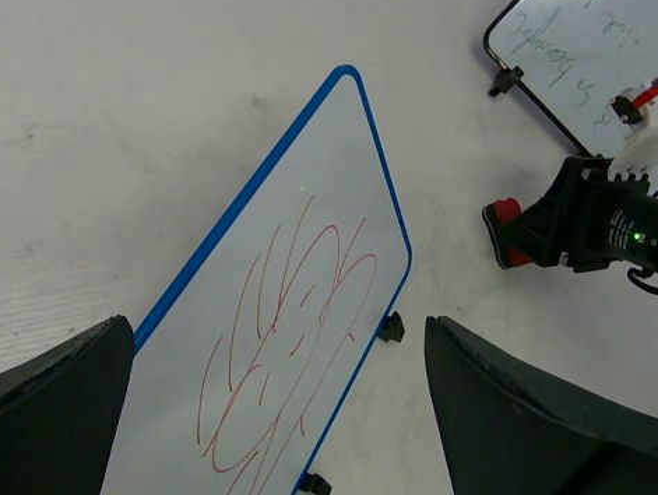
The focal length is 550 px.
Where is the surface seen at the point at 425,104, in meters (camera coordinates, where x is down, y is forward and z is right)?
(-0.152, 0.598, 0.102)

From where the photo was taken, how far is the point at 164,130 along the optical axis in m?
0.441

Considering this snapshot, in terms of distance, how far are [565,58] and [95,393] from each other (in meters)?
0.663

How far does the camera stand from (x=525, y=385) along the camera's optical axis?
0.096 m

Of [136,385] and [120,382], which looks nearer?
[120,382]

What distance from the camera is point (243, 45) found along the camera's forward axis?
50.3 centimetres

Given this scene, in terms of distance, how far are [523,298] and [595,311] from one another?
116 millimetres

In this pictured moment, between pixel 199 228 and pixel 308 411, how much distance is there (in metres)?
0.165

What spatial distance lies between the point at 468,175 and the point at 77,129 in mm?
391

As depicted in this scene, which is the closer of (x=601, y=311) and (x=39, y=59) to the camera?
(x=39, y=59)

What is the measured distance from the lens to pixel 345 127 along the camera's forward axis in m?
0.363

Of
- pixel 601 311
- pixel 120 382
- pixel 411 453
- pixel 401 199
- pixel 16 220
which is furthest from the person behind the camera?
pixel 601 311

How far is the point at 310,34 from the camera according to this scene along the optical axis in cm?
54.6

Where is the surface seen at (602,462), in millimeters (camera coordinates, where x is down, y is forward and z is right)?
(25, 65, 32)

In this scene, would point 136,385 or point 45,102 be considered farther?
point 45,102

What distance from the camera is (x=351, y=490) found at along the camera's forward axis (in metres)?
0.434

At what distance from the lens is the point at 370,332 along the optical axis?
451 millimetres

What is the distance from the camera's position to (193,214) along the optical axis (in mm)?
433

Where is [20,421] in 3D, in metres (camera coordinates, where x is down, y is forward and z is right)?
(0.028, 0.085, -0.050)

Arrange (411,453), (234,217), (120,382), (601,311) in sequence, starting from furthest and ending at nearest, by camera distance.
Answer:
(601,311) → (411,453) → (234,217) → (120,382)

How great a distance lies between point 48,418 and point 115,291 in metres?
0.310

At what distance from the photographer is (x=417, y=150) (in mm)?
573

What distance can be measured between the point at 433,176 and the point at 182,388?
0.381 meters
